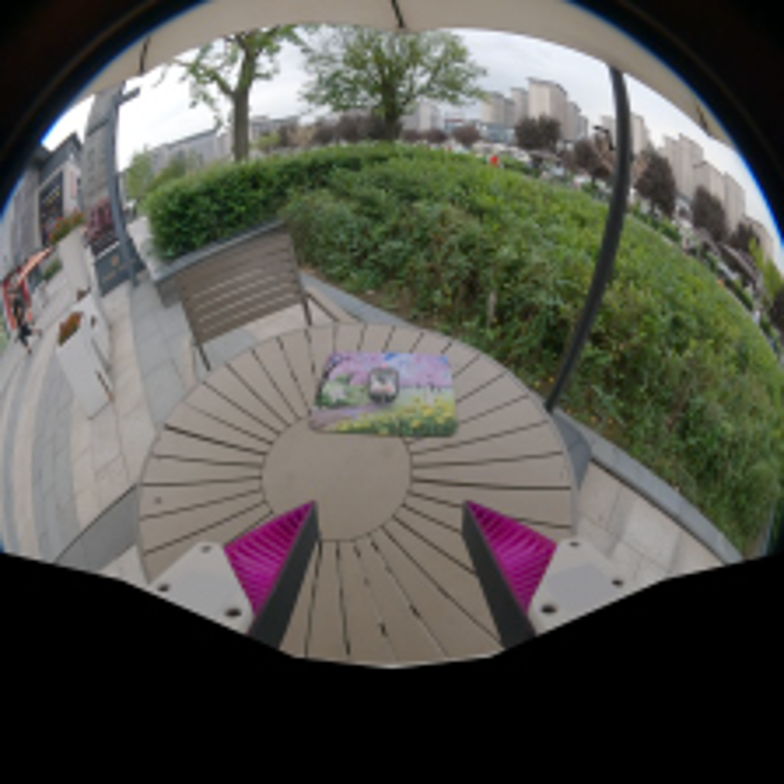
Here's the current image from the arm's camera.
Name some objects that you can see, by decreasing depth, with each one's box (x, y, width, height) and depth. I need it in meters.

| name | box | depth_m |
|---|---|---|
| green hedge | [144, 144, 290, 115] | 2.312 |
| brown slatted chair | [175, 224, 137, 147] | 1.044 |
| colorful floral placemat | [312, 354, 146, 84] | 0.601 |

